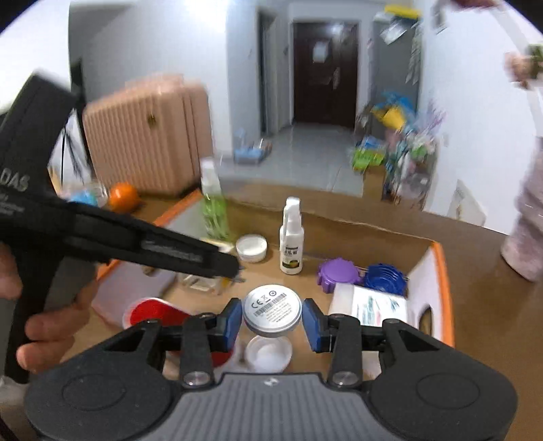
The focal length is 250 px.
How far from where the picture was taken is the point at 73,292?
10.8 centimetres

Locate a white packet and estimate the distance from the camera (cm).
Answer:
(370, 305), 21.4 cm

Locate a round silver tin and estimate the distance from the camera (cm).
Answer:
[272,310], 13.3 cm

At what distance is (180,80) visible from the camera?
41.0 cm

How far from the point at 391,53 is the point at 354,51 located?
1.772 meters

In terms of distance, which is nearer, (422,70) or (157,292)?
(157,292)

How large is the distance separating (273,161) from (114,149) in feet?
8.122

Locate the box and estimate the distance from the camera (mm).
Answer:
[445, 288], 192 mm

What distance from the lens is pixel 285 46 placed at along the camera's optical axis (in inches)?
128.28

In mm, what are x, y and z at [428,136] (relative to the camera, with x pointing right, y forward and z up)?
(1147, 1463, 797)

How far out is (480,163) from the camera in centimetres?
80.5

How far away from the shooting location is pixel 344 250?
307 mm

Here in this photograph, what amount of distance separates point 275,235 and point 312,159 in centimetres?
267.8

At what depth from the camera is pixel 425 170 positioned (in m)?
1.552

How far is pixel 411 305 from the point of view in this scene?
0.248m

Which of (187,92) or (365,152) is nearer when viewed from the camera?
(187,92)

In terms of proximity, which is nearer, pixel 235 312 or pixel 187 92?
pixel 235 312

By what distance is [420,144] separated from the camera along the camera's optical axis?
142.9 centimetres

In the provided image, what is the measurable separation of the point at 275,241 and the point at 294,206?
9.3cm

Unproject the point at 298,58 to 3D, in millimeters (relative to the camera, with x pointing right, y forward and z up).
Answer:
(457, 3450, 3207)
